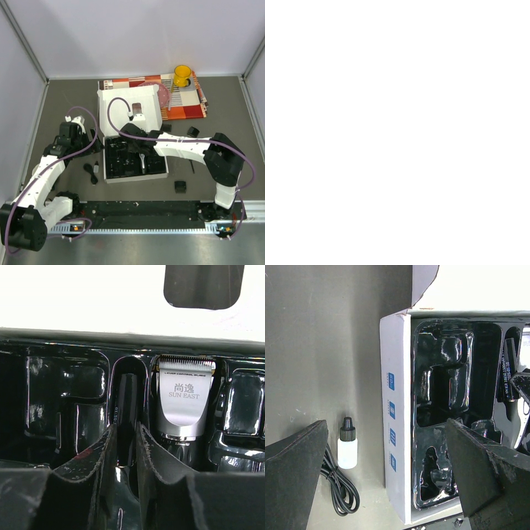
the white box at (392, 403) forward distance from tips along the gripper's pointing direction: 0.050 metres
